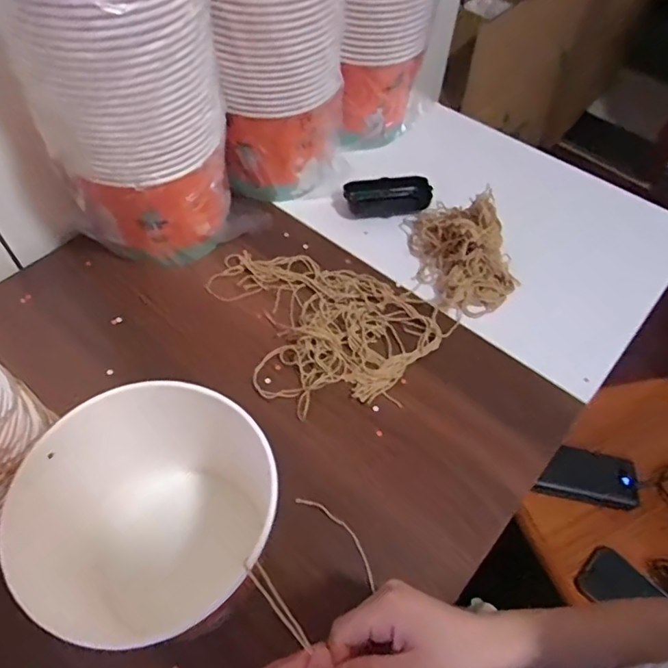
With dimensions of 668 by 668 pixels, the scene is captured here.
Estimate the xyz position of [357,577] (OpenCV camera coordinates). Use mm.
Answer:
(19, 197, 432)

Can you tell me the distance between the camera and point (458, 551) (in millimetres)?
454

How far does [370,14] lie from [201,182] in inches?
11.07

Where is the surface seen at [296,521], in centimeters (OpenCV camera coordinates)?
(-3.2, 16.0, 45.4)

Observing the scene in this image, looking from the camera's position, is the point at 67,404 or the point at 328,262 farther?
the point at 328,262

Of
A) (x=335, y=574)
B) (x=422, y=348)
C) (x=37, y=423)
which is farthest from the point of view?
(x=422, y=348)

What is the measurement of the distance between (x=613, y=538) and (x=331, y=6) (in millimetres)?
765

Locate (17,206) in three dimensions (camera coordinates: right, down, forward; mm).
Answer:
(-351, -141, 590)

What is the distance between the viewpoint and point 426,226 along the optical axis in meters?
0.656

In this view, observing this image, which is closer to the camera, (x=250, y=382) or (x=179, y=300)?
(x=250, y=382)

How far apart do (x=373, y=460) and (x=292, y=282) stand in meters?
0.231

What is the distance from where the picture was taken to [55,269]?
0.621 metres

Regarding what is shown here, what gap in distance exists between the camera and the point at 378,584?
0.431m

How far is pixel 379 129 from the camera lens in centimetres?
74.4

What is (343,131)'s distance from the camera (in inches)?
28.56

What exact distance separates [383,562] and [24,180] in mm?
529

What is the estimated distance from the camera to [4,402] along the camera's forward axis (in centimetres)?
43.9

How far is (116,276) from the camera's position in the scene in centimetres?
61.2

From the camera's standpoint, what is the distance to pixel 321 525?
1.496 feet

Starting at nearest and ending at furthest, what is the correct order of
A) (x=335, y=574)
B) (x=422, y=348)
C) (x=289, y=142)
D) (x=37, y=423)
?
(x=335, y=574) → (x=37, y=423) → (x=422, y=348) → (x=289, y=142)

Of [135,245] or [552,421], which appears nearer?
[552,421]

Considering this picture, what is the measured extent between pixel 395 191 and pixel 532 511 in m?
0.494

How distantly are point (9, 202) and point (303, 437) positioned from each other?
1.353 feet
